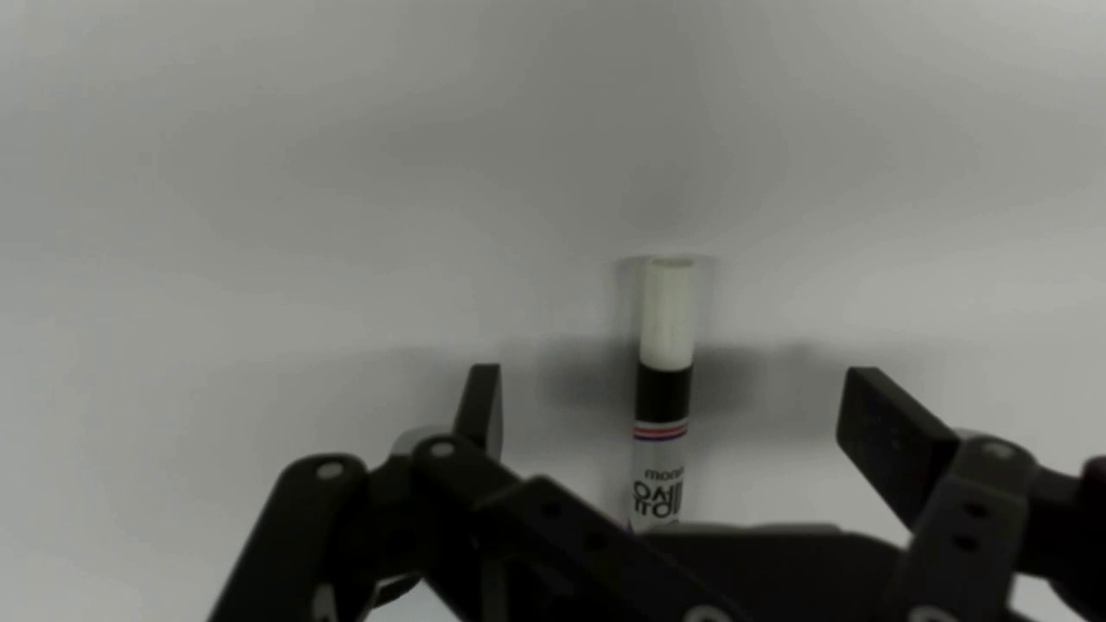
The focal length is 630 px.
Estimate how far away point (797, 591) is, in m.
0.085
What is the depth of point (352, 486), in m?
0.104
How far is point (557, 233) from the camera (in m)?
0.171
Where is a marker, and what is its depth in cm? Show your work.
Pixel: (666, 352)
Edges: (636, 393), (689, 396)
Apparent span = sqrt((689 - 636)^2 + (396 - 393)^2) = 53 px
True span ≈ 1.4 cm
Distance = focal length * true span / apparent span = 630 * 1.4 / 53 = 16.6 cm
